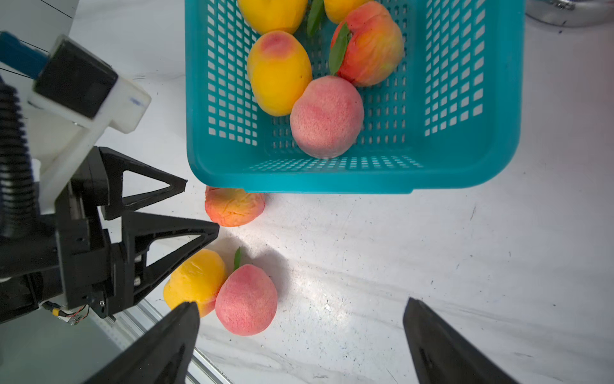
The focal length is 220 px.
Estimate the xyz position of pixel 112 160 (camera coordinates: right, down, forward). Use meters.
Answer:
(-0.177, -0.028, 0.202)

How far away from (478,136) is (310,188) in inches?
4.99

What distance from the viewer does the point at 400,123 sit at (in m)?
0.251

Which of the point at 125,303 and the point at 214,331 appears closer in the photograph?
the point at 125,303

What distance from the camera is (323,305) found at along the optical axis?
0.930 feet

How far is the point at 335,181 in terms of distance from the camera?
0.174 metres

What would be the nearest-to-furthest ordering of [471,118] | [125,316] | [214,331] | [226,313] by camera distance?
[471,118] < [226,313] < [214,331] < [125,316]

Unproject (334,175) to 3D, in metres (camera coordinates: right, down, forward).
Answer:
(0.028, -0.013, 0.174)

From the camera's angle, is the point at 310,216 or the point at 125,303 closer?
the point at 125,303

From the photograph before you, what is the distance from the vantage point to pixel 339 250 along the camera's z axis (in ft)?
0.909

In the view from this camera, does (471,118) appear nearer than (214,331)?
Yes

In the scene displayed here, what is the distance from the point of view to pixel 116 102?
0.134m

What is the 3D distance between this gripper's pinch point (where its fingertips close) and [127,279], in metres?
0.128

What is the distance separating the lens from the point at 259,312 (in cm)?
24.8

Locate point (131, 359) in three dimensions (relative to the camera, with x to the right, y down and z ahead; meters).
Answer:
(-0.051, 0.047, 0.064)

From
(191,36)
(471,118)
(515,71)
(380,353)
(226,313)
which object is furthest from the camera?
(380,353)

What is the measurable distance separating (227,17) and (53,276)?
0.271 metres

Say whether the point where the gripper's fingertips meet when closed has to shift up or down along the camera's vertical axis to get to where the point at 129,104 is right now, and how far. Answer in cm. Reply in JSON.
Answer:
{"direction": "up", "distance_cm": 10.3}

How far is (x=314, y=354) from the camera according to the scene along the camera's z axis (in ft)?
0.943

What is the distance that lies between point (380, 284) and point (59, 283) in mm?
291

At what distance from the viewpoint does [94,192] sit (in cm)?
16.0

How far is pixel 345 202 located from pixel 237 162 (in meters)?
0.140

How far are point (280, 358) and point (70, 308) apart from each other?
0.817 ft

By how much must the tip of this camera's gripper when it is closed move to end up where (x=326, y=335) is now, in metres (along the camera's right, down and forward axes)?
(0.034, 0.126, 0.188)

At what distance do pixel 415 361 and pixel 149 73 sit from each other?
47.0cm

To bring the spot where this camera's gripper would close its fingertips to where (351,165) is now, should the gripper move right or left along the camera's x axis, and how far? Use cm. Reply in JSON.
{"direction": "right", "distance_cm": 4.6}

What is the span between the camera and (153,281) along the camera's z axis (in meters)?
0.163
